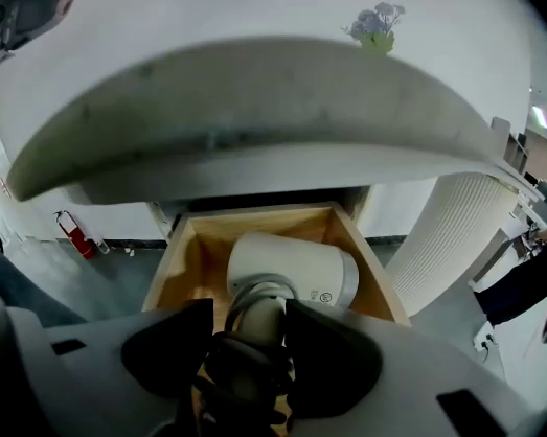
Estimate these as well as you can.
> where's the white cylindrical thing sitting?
It's inside the open wooden drawer.
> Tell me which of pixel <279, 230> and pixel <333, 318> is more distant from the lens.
Pixel <279, 230>
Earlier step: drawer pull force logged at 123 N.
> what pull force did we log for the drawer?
The logged pull force was 123 N.
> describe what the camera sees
A wrist or gripper camera view of dark gripper fingers in front of an open wooden drawer holding a white cylindrical object, with a red fire extinguisher on the floor to the left.
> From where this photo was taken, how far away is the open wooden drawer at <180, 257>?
7 inches
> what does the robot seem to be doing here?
Placing or picking an item at a drawer
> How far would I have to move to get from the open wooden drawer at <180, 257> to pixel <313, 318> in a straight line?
6 inches
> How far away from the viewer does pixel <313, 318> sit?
3 inches
